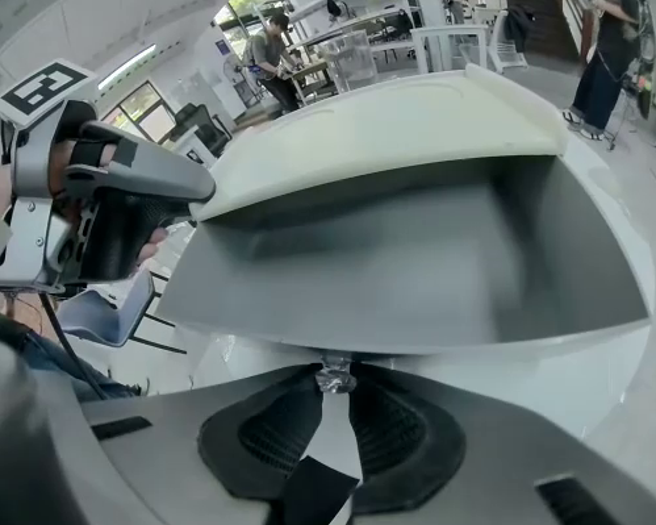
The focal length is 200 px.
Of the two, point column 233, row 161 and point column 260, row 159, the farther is point column 233, row 161.
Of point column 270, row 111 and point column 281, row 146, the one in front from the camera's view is point column 281, row 146.
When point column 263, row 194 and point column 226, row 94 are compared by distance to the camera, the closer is point column 263, row 194.
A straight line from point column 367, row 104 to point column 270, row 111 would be four hundred thirty-six centimetres long.
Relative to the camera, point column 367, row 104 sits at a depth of thirteen centimetres.
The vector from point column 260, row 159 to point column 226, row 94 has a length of six hundred forty-six centimetres.
